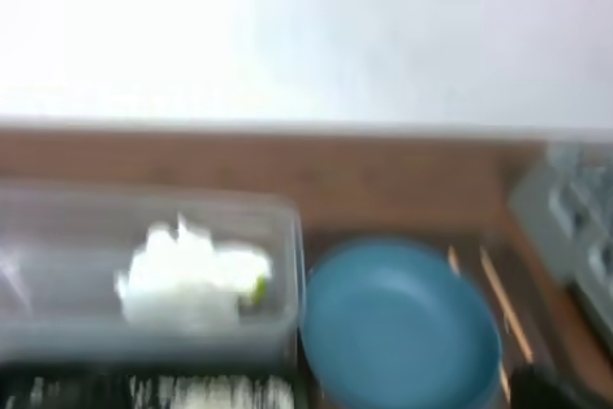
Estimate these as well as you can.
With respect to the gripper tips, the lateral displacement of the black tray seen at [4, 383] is 258 mm to the left.
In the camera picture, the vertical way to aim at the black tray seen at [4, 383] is down.
